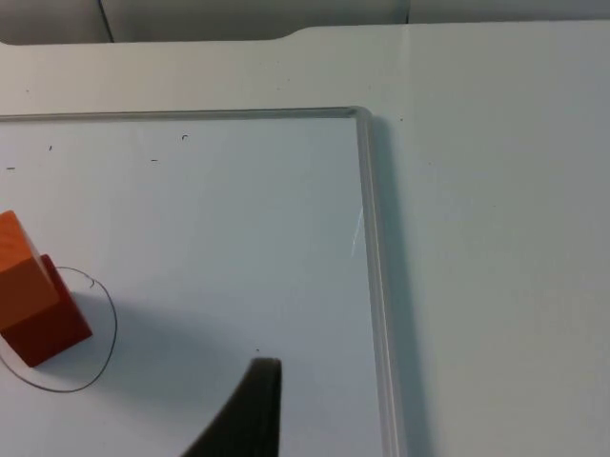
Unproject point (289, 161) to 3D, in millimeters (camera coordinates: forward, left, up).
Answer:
(561, 14, 81)

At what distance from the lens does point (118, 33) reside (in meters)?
0.790

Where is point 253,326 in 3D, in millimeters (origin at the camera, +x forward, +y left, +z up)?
(439, 39, -61)

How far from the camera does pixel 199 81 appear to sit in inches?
26.23

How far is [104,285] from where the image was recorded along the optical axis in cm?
46.9

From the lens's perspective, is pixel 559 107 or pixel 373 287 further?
pixel 559 107

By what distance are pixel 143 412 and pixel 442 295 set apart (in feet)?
0.778

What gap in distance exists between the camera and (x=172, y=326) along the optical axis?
441 millimetres

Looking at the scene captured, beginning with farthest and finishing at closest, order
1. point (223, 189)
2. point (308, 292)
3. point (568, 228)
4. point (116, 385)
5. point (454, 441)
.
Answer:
point (223, 189)
point (568, 228)
point (308, 292)
point (116, 385)
point (454, 441)

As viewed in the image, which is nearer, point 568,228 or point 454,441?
point 454,441

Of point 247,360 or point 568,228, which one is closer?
point 247,360

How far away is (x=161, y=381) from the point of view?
412 mm

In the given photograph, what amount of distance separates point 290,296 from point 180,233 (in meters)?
0.118

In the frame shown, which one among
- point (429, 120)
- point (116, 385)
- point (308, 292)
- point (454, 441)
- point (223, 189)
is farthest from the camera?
point (429, 120)

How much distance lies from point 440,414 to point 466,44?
47.4cm

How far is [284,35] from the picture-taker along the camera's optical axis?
2.553 ft

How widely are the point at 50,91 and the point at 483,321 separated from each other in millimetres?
531

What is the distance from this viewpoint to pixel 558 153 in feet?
1.833

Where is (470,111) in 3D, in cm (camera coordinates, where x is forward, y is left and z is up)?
(60.7, -17.3, 13.9)

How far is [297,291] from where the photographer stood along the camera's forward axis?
45.8 centimetres

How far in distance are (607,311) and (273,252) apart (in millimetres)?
261

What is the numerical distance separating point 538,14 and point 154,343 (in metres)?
0.634

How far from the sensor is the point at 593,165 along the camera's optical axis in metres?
0.546
